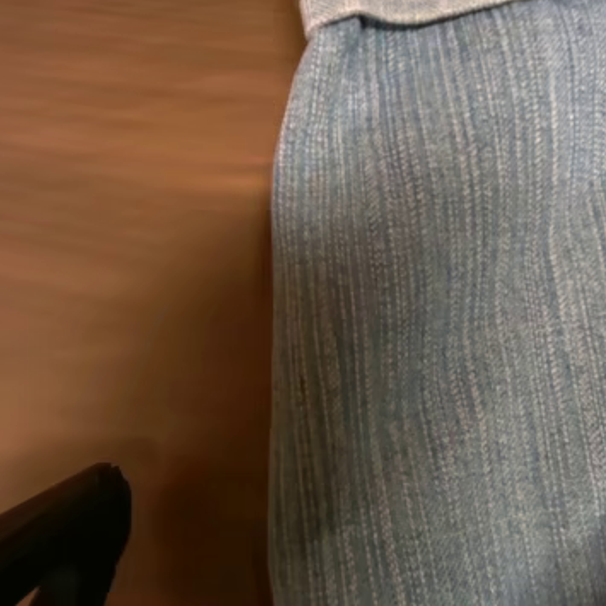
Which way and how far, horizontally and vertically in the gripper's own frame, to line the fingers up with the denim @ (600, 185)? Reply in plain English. It's 1.7 inches to the right and 1.7 inches up in the gripper's frame.
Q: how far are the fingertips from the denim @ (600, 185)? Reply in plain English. 2.9 inches.
